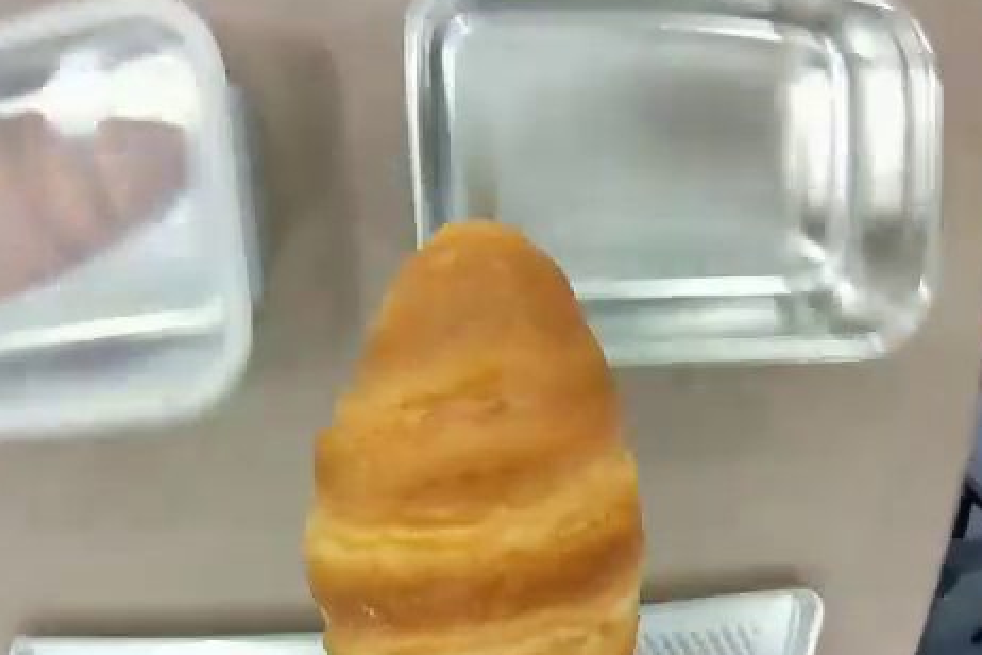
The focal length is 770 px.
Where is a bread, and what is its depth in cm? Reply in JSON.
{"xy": [475, 524], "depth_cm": 10.3}
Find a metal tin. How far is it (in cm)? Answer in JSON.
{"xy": [706, 128], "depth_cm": 26.9}
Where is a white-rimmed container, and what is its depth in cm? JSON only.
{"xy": [134, 337], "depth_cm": 27.7}
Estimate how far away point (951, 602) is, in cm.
97.8
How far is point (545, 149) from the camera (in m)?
0.270
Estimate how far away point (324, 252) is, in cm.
28.2
